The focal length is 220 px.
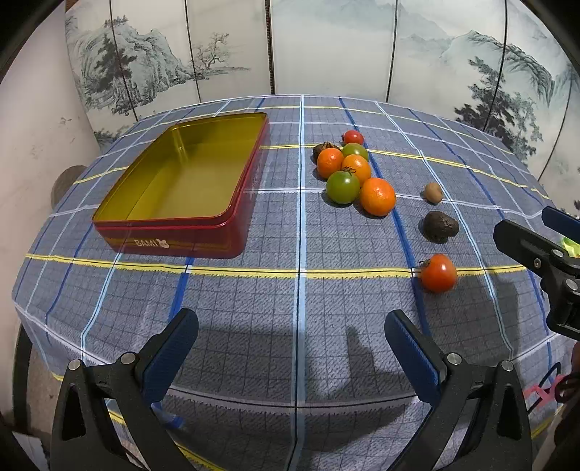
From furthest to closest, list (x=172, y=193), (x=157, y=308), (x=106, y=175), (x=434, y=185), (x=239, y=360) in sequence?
(x=106, y=175) → (x=172, y=193) → (x=434, y=185) → (x=157, y=308) → (x=239, y=360)

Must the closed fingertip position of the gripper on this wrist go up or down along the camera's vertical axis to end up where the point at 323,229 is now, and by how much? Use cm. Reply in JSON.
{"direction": "up", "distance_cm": 4.9}

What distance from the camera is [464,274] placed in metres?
0.175

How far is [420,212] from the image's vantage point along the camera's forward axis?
0.227m

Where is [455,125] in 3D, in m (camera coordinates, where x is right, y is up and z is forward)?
(0.506, 0.366, 0.467)

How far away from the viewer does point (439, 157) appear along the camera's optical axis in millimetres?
314

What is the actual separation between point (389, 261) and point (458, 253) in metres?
0.091

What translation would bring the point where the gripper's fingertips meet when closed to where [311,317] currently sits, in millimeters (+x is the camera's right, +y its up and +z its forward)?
(16, -20, 30)

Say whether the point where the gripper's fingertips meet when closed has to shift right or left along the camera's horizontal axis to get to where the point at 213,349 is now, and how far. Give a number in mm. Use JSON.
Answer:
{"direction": "left", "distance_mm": 57}

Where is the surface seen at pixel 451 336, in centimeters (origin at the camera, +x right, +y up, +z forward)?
(13.5, -7.7, 14.0)

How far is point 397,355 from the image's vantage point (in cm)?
8.8

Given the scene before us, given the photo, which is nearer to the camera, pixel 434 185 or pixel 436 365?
pixel 436 365

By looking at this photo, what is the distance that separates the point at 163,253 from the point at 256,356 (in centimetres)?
13.6

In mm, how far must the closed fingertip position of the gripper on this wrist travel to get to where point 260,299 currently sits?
48

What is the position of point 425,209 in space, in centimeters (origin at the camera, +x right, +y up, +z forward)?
(16.2, 4.3, 23.1)

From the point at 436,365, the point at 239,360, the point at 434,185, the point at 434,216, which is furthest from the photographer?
the point at 434,185

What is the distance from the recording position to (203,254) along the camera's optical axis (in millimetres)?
194

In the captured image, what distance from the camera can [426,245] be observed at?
19.8 cm

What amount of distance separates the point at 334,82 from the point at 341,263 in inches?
35.00

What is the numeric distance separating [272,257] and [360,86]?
91.6 cm

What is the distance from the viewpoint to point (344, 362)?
0.135 m

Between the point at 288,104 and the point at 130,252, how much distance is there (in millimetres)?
471

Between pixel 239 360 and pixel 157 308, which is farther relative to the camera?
pixel 157 308

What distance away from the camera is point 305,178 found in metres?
0.266

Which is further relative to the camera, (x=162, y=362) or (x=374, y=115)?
(x=374, y=115)

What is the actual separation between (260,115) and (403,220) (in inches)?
9.68

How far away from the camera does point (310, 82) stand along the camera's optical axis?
744 mm
